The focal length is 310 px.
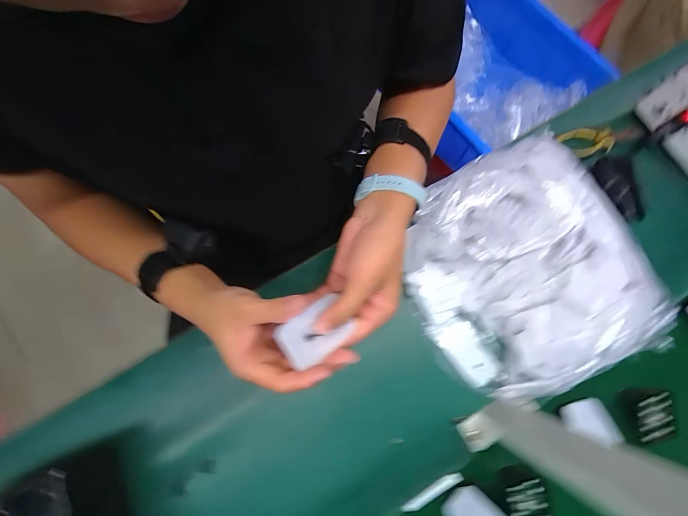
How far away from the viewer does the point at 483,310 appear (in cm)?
44.0

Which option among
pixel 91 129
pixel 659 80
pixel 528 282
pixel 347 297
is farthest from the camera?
pixel 659 80

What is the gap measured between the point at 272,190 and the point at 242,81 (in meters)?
0.148

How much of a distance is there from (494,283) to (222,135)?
0.420m

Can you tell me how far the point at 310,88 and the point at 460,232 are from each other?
11.64 inches

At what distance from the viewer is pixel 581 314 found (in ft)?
1.265

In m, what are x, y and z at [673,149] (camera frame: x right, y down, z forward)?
(0.542, -0.178, 0.512)

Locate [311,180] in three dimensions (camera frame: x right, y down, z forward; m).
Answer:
(-0.049, -0.117, 0.470)

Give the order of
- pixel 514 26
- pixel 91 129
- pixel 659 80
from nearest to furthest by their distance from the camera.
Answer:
pixel 91 129, pixel 659 80, pixel 514 26

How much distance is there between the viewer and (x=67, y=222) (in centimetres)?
34.0

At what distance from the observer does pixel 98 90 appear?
321 mm

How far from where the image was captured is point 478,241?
1.361 feet

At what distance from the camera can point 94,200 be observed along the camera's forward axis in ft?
1.079

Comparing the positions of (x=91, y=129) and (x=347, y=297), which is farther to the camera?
(x=91, y=129)

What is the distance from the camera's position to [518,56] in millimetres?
866

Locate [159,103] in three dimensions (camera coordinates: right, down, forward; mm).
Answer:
(-218, -183, 368)

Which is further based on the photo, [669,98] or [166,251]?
[669,98]

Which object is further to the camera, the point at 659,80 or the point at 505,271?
the point at 659,80

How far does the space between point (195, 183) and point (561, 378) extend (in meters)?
0.512

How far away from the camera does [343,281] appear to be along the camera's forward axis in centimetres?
32.0

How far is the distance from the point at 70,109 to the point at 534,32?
101.6cm

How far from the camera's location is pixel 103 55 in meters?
0.326

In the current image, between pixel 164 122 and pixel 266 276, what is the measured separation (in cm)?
22.2
